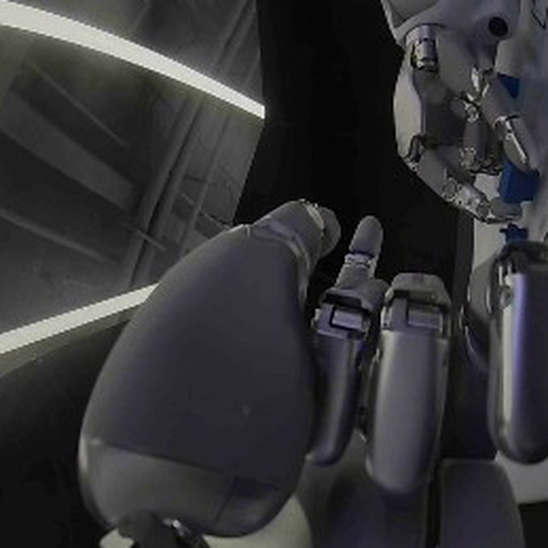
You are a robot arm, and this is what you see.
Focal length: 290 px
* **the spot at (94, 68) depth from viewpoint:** 1.72m
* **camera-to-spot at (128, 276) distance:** 2.80m
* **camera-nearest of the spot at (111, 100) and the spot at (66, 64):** the spot at (66, 64)
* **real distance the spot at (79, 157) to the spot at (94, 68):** 0.57m
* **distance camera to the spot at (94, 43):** 0.99m
